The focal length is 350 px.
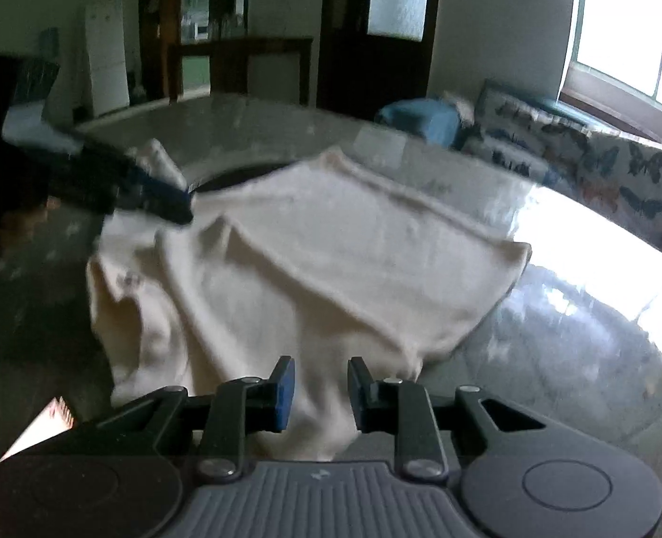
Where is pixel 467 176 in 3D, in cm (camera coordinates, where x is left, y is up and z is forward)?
(-19.6, 13.3, 47.1)

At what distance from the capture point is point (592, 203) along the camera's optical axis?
129.3 cm

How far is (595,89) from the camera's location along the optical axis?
1.635 m

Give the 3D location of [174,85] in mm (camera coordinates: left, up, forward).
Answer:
(1203, 1439, 2292)

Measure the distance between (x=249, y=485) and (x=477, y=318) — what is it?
22.3 cm

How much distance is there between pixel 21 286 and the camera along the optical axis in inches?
9.22

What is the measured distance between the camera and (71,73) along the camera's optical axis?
113.43 inches

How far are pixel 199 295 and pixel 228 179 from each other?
21.9 cm

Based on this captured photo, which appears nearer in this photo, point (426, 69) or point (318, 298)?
point (318, 298)

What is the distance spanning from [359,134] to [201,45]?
218.5 centimetres

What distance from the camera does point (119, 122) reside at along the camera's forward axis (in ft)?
2.070

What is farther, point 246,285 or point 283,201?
point 283,201

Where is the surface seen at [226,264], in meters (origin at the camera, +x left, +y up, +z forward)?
(0.082, 0.004, 0.270)

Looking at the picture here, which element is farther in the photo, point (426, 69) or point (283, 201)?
point (426, 69)

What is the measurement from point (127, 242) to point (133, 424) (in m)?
0.252

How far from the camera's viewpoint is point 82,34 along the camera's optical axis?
2611 millimetres

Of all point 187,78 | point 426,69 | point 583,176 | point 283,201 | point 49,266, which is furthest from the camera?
point 187,78

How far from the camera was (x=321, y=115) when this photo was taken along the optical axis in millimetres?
658

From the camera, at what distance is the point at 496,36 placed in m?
1.499

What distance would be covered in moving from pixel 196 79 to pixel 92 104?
138.2 centimetres

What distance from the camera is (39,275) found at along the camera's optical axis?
248 mm

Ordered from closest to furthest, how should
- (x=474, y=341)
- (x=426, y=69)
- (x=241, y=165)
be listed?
1. (x=474, y=341)
2. (x=241, y=165)
3. (x=426, y=69)

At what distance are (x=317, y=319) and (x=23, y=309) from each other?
253 millimetres
